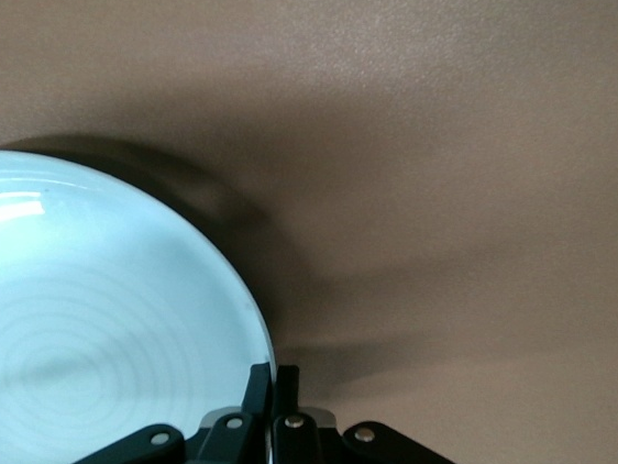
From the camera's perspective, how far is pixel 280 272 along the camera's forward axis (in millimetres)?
152

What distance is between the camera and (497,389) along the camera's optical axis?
166 mm

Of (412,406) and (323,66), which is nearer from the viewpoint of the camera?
(323,66)

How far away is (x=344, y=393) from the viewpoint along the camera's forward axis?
0.167 m

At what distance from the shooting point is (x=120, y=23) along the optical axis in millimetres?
127

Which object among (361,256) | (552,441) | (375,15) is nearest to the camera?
(375,15)

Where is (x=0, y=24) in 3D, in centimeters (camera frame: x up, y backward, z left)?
(6.3, -12.7, 9.4)

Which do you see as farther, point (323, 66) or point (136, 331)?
point (136, 331)

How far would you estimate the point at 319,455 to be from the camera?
0.317 ft

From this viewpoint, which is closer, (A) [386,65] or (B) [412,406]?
(A) [386,65]

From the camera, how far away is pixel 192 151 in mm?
140

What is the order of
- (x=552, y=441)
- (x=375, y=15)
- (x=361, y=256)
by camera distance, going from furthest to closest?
1. (x=552, y=441)
2. (x=361, y=256)
3. (x=375, y=15)

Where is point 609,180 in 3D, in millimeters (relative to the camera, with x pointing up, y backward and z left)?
(17, -142, -100)

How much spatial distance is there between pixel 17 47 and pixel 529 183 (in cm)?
16.9

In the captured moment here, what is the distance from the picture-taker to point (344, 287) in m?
0.154

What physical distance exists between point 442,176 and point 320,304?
0.062m

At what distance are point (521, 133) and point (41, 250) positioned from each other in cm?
16.7

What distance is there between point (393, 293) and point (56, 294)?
12.3 centimetres

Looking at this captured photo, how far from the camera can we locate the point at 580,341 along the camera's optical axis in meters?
0.160

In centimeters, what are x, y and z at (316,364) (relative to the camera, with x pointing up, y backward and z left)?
(-5.1, -16.4, -0.3)

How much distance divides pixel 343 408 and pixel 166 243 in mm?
95

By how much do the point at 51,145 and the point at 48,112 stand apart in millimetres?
11

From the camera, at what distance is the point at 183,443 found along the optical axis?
11.2 cm
